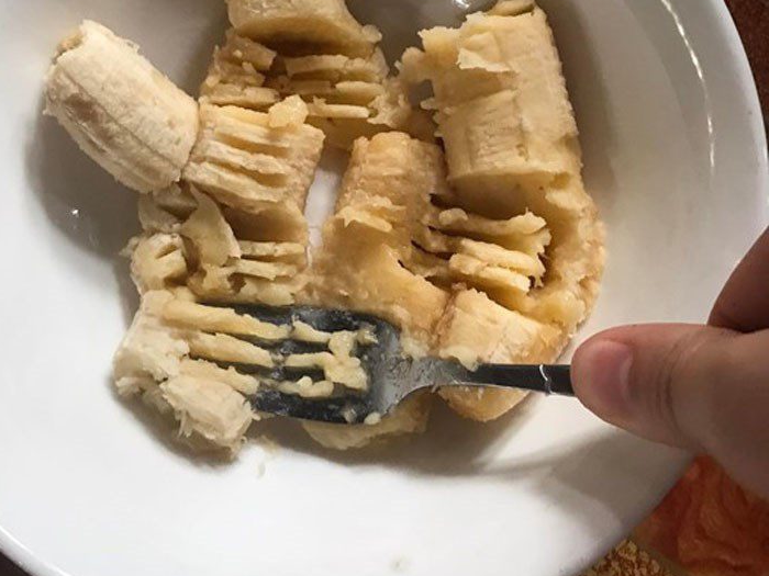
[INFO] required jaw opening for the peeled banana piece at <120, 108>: 1.0 inches
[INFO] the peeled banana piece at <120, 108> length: 1.6 inches
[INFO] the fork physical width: 0.9 inches
